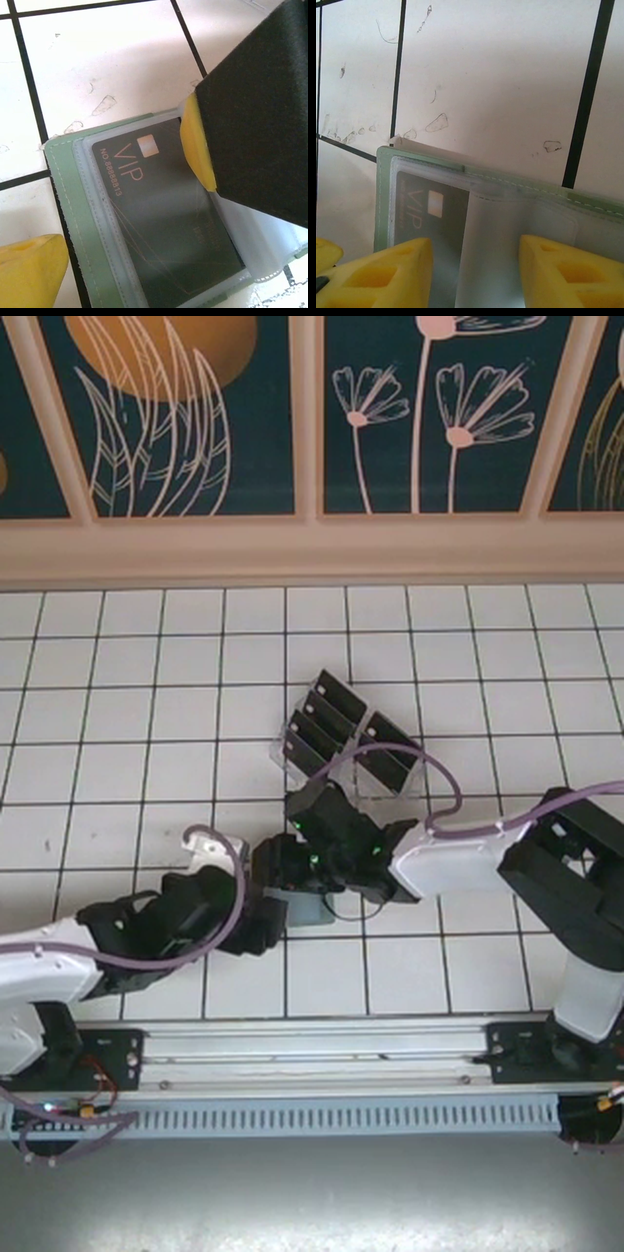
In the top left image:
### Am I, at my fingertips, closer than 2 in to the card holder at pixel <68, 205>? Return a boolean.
False

